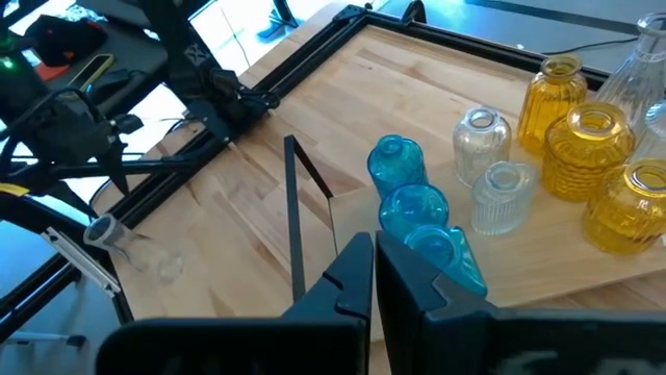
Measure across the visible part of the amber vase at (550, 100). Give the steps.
True size: about 11.4 cm
Edges: (523, 147), (577, 58)
Size in the image = sqrt((577 - 523)^2 + (147 - 58)^2) = 104 px
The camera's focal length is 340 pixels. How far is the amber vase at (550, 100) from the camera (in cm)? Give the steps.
Distance = focal length * true size / size in the image = 340 * 11.4 / 104 = 37.3 cm
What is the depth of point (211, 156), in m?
0.687
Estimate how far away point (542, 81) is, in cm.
35.8
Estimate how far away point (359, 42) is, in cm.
74.7
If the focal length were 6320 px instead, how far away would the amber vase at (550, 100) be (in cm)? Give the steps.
Distance = focal length * true size / size in the image = 6320 * 11.4 / 104 = 692.8 cm
